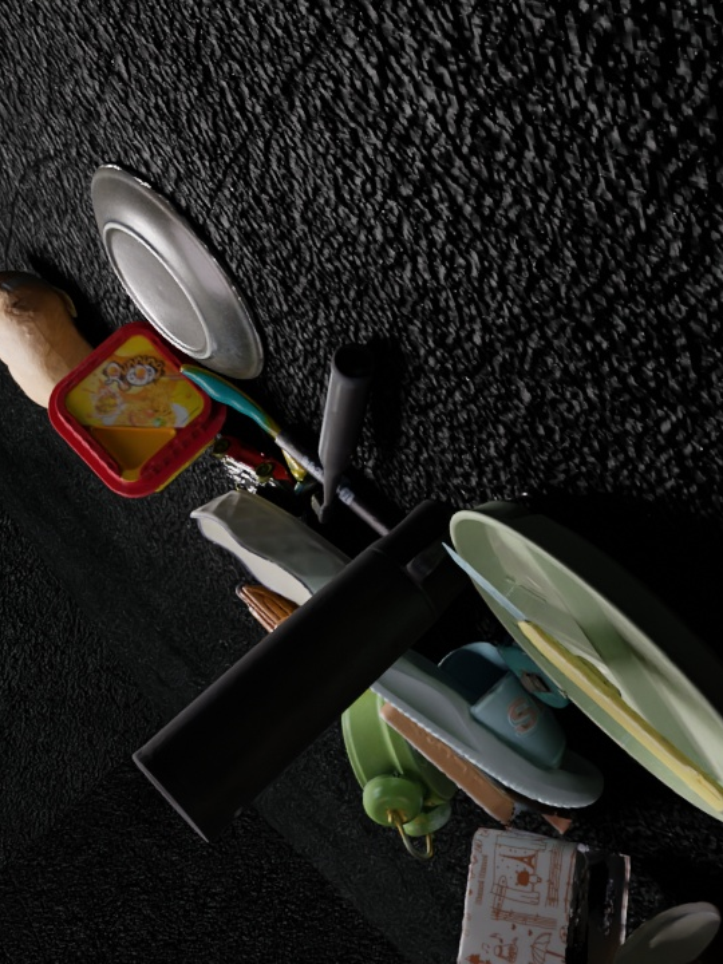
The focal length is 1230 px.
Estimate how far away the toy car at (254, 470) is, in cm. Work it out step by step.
Opposite edges: (210, 452), (308, 493)
True size parallel to the image plane: about 8.5 cm
Apparent size = sqrt((308 - 210)^2 + (493 - 452)^2) = 106 px
Distance from the camera = focal length * true size / apparent size = 1230 * 8.5 / 106 = 98.6 cm
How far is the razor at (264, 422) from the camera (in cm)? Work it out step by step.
Opposite edges: (192, 364), (318, 481)
True size parallel to the image plane: about 12.8 cm
Apparent size = sqrt((318 - 192)^2 + (481 - 364)^2) = 172 px
Distance from the camera = focal length * true size / apparent size = 1230 * 12.8 / 172 = 91.5 cm
